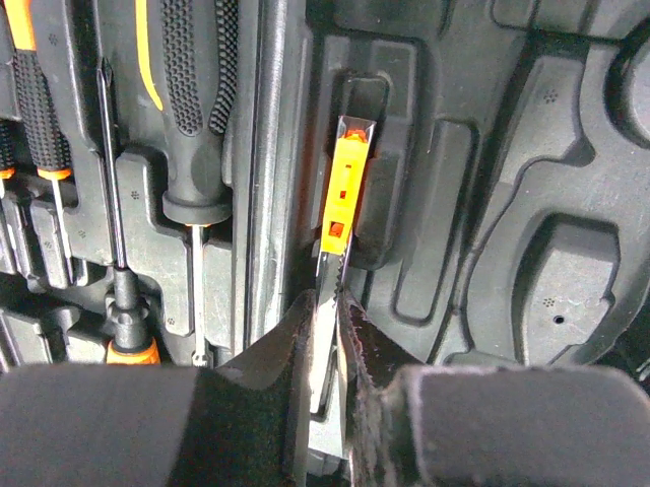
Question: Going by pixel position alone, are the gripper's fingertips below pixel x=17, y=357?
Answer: No

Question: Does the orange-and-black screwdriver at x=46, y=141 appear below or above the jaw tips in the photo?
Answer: Above

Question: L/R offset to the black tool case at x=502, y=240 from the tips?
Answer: Right: 5.7 centimetres

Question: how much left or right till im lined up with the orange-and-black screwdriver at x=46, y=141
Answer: Left: 10.1 centimetres

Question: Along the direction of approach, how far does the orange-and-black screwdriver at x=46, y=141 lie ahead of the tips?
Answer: 3.8 centimetres

